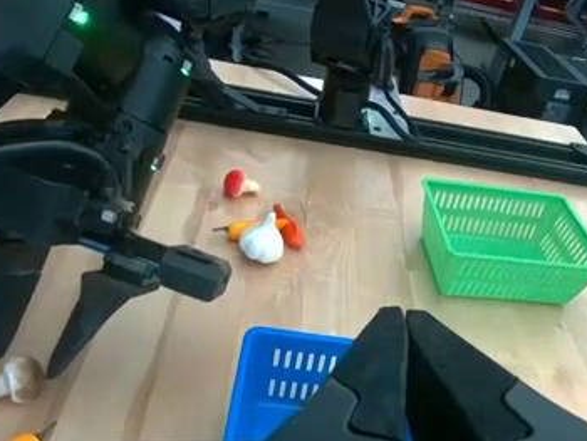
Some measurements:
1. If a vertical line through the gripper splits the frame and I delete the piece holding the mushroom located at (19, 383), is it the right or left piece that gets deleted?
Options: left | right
left
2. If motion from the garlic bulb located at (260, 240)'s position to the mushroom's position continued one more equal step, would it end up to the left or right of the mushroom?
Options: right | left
left
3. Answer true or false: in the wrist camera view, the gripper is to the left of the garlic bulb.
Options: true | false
false
